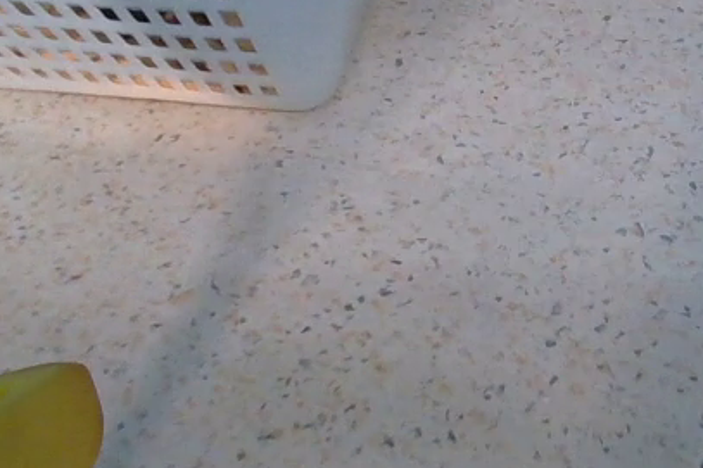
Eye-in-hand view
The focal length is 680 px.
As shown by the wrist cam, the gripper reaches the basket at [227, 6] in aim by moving up.
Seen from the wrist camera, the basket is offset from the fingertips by 0.062 m left.
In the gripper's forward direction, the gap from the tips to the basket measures 0.131 m.
